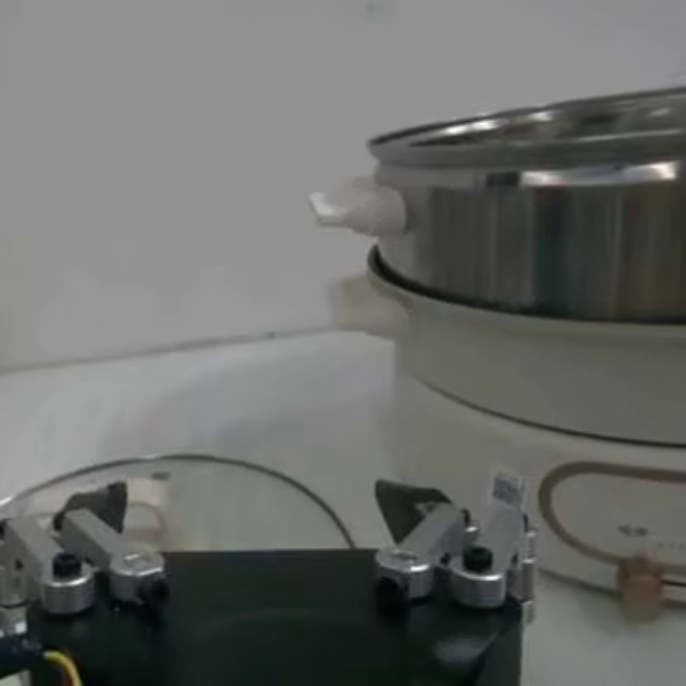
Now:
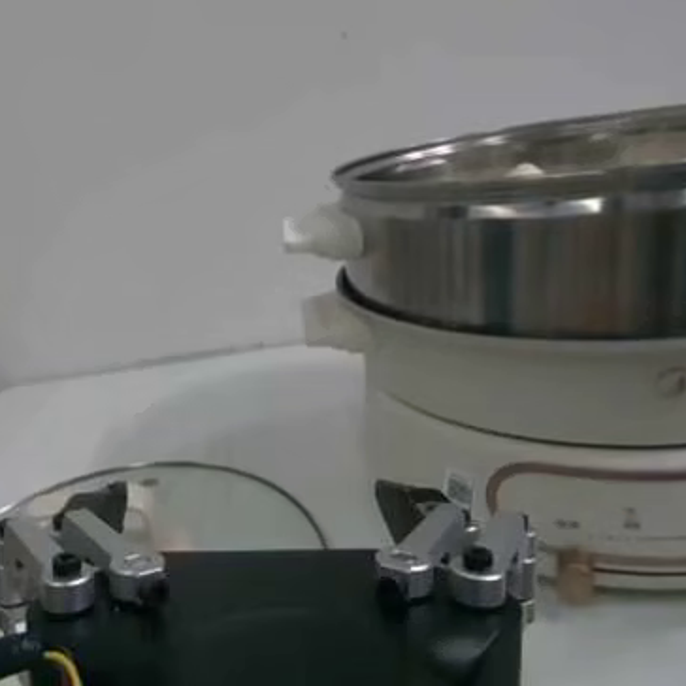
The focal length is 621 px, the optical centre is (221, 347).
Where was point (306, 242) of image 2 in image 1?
[340, 215]
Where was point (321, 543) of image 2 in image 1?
[346, 543]
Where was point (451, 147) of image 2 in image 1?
[495, 123]
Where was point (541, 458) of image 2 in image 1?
[606, 457]
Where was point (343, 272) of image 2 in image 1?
[376, 251]
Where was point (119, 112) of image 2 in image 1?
[129, 83]
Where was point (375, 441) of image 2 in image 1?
[407, 436]
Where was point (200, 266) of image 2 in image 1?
[211, 250]
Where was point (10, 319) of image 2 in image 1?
[10, 302]
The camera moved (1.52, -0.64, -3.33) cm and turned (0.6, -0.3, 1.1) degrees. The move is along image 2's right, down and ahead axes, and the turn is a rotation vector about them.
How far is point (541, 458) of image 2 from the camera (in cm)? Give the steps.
Match in image 1: (606, 457)
Lens distortion: small
With the camera's turn undone = (606, 457) rotated by (-0.6, 0.3, -1.1) degrees = (613, 457)
Parallax in x = 613 - 541 = 72 px
Pixels from centre = 613 - 221 = 392 px
Depth = (focal length * move right - pixels from centre * move ahead) / parallax = (621 * 1.52 - 392 * (-3.33)) / 72 = (943.92 - (-1305.36)) / 72 = 2249.28 / 72 = 31.2 cm
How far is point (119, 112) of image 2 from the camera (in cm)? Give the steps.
Match in image 1: (129, 83)
Lens distortion: small
With the camera's turn undone = (129, 83) rotated by (-0.6, 0.3, -1.1) degrees = (128, 93)
Parallax in y = 93 - 112 = -19 px
Pixels from centre = 93 - 347 = -254 px
Depth = (focal length * move down - pixels from centre * move ahead) / parallax = (621 * (-0.64) - (-254) * (-3.33)) / (-19) = (-397.44 - 845.82) / (-19) = -1243.26 / (-19) = 65.4 cm
